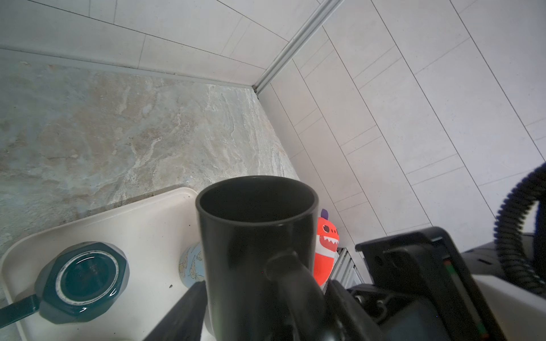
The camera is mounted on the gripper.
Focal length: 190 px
- Checking: how far is the spot at pixel (442, 164) from the spot at pixel (95, 288) in cm?
- 79.8 centimeters
- How much farther than the spot at pixel (483, 149) is the spot at pixel (289, 99) from the camera in cm?
- 26.6 centimeters
- Pick the farther one: the spot at pixel (95, 288) or the spot at pixel (394, 167).
- the spot at pixel (394, 167)
